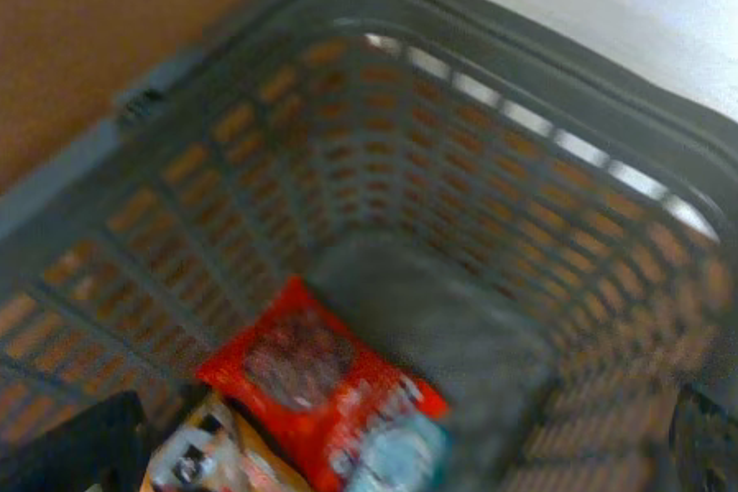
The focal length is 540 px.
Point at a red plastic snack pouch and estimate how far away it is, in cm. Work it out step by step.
Location: (319, 389)
Opposite edges: (275, 439), (365, 345)
Size in the image = √((365 − 275)² + (439 − 345)²) = 130 px
Actual size ≈ 9.7 cm
Distance = focal length × actual size ÷ size in the image = 540 × 9.7 ÷ 130 = 40.3 cm
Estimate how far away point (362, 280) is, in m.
0.483
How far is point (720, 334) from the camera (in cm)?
24.0
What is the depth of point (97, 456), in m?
0.079
